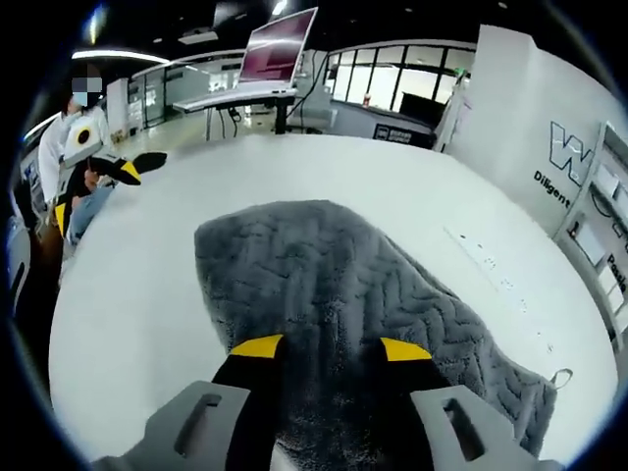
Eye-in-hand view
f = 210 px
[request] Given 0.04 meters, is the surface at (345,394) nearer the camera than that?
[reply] No
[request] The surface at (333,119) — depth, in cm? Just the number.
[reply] 227.0
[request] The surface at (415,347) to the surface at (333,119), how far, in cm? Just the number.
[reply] 272.3
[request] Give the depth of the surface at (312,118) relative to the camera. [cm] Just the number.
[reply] 227.4
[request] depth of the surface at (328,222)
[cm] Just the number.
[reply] 18.9
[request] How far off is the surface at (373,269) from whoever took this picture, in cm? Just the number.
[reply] 14.8
